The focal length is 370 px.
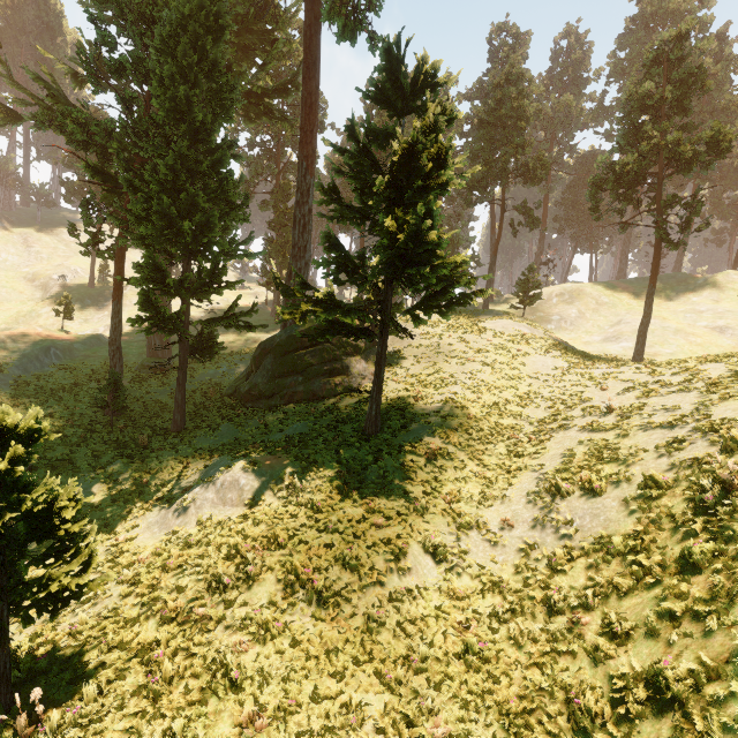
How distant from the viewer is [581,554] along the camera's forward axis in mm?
9586

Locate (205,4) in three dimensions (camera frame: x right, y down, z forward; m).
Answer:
(-7.93, -17.74, 17.94)

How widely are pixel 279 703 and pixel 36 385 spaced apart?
3102 cm

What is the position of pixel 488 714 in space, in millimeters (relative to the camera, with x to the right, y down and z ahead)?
(2284, 6610, 7062)

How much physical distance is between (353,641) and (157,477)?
13156 millimetres

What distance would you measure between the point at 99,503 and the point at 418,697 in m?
15.3

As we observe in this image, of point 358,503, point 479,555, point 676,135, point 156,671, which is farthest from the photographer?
point 676,135

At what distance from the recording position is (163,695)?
23.1ft

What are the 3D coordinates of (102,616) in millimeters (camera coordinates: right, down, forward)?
(-6844, 6342, 9461)

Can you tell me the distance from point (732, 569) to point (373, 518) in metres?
8.42

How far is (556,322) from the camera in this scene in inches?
1618

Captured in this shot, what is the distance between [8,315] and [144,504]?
48.2m

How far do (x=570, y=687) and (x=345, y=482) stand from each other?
8.48 meters

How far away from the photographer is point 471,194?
38469 mm

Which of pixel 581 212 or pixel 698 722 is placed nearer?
pixel 698 722

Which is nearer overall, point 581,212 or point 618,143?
point 618,143

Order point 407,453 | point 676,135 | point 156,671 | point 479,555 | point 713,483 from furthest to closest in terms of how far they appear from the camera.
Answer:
point 676,135
point 407,453
point 479,555
point 713,483
point 156,671

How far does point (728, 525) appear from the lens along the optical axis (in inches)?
300

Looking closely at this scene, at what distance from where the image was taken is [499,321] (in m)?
30.6

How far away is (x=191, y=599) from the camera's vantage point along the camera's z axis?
30.8 ft

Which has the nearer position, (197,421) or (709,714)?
(709,714)

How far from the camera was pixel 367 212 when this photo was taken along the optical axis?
1738cm

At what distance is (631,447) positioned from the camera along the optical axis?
11984 millimetres
